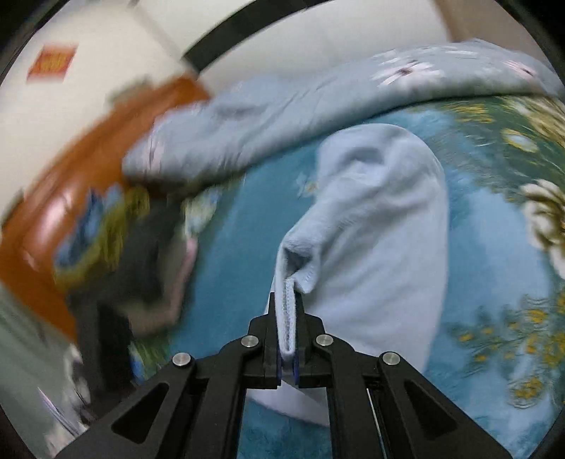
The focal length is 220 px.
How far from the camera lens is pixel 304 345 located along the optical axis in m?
0.08

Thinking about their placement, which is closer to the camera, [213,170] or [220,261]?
[220,261]

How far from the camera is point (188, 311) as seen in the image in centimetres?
39.0

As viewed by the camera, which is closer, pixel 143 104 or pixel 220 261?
pixel 220 261

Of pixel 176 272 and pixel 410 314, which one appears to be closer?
pixel 410 314

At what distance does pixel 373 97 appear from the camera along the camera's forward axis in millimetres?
424

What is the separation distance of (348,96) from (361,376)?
633mm

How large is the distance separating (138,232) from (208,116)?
71.3 centimetres

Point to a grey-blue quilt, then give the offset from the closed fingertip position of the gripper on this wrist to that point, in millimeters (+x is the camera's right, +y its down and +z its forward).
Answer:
[283,117], offset (2, -450, 497)

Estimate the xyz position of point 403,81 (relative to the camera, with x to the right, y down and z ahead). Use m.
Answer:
(0.310, -0.411, 0.371)

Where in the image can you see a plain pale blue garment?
(381, 226)

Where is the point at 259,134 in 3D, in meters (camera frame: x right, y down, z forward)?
(-0.073, -0.349, 0.634)

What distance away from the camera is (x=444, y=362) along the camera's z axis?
13.5cm

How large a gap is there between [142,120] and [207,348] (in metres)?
1.20

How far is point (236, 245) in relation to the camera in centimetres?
44.3

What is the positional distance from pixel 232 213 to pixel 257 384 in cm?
50.3

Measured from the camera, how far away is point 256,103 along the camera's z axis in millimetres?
867

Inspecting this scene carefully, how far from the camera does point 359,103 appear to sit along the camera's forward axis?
448 mm

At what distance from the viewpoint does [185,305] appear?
1.340 feet
